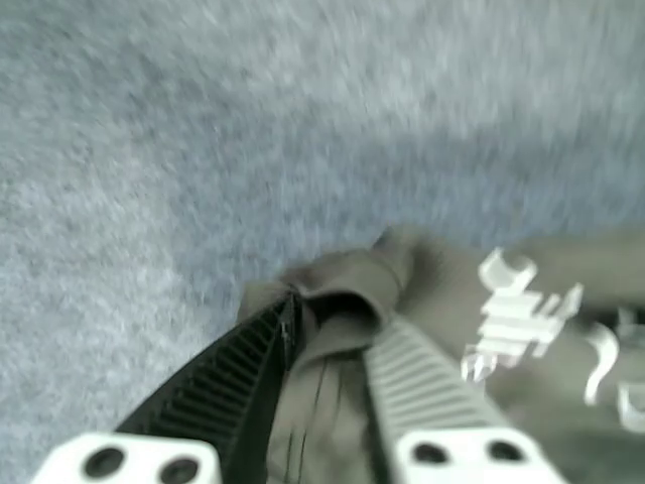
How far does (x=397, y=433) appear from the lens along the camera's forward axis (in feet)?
0.261

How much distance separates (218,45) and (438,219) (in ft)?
0.351

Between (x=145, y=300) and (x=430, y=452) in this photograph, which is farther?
(x=145, y=300)

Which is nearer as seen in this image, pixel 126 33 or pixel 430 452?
pixel 430 452

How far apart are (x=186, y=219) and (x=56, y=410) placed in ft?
0.359

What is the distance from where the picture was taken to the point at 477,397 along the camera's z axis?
0.287ft

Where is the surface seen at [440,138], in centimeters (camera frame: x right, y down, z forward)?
(4.8, -3.8, 17.6)

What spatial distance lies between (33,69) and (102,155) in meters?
0.038

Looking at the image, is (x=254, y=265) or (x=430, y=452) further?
(x=254, y=265)

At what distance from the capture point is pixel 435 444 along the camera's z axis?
0.074m

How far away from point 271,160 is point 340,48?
4.8 centimetres

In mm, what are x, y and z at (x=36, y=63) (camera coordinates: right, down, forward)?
(-102, -64, 168)

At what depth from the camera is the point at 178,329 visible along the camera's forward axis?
196 millimetres

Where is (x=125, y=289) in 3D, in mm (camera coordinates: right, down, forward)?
(-78, 21, 191)

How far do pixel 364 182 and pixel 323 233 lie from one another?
27 mm

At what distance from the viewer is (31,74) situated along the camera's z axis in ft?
0.556

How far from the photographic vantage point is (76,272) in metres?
0.189

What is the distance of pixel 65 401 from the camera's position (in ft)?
0.674

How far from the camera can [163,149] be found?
0.176m

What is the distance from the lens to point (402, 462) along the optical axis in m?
0.071

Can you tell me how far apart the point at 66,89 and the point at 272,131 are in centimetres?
7.7
